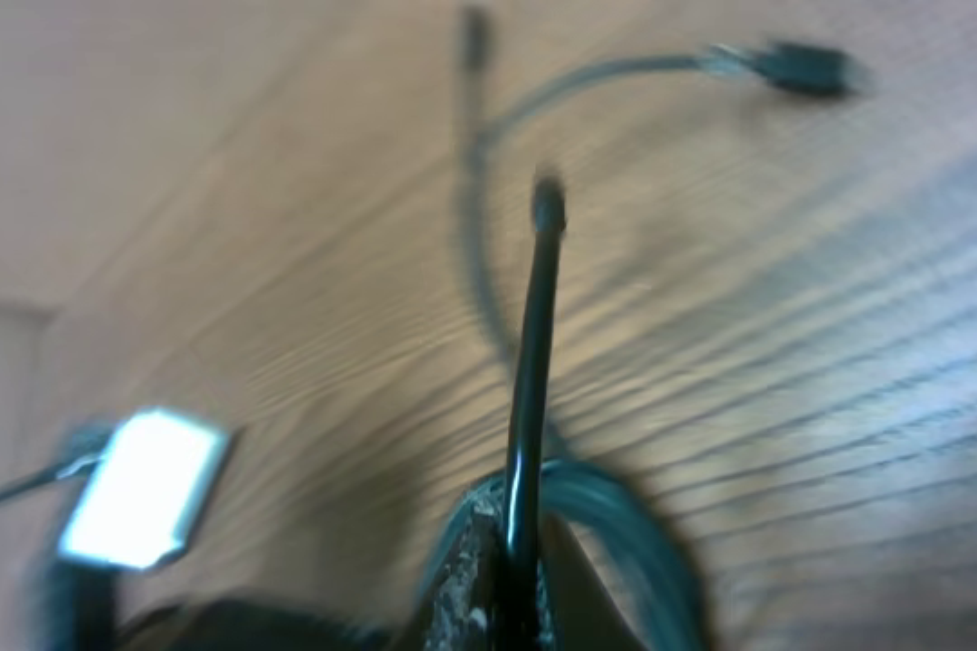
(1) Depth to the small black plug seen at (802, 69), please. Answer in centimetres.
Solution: 17.1 cm.
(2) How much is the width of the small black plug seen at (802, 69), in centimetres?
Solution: 1.4 cm.
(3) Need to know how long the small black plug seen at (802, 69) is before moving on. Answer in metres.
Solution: 0.034 m.
